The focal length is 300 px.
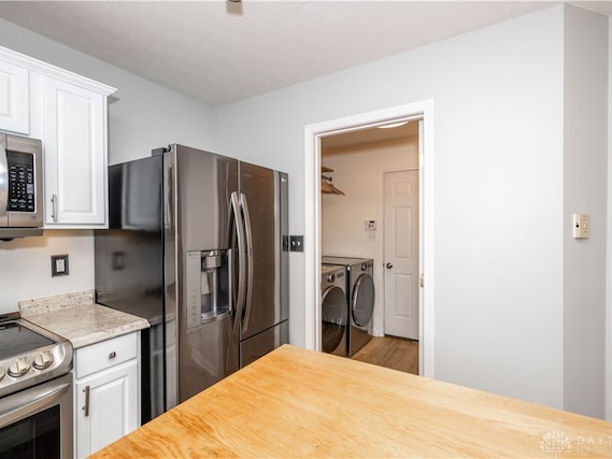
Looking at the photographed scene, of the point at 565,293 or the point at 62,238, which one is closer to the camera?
the point at 565,293

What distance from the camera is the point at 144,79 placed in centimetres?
228

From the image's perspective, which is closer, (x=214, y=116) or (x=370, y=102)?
(x=370, y=102)

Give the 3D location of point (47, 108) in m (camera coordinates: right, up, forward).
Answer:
(-1.28, 0.60, 1.54)

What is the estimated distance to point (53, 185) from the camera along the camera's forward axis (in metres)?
1.56

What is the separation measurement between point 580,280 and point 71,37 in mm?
3097

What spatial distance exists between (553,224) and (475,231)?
345 mm

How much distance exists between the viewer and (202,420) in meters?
0.72

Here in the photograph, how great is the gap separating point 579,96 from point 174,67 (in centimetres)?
241

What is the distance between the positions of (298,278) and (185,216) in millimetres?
1042

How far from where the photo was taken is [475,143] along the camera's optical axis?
5.45 feet

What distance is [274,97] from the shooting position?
247cm

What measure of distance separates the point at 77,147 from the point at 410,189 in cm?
318

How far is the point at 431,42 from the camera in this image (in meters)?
1.79

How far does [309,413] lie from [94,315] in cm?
157

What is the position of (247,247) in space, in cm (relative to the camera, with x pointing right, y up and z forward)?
(-38, -12, 198)

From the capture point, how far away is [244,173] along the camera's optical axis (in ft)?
6.52

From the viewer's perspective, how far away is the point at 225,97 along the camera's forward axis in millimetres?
2603

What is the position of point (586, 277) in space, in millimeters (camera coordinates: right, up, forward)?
(1468, -253, 1532)

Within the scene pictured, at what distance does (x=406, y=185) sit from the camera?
365cm

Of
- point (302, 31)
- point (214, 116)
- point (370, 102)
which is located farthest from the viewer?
point (214, 116)

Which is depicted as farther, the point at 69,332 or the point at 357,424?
the point at 69,332

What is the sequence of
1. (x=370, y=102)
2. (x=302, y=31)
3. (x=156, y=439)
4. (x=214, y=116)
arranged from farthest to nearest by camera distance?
1. (x=214, y=116)
2. (x=370, y=102)
3. (x=302, y=31)
4. (x=156, y=439)
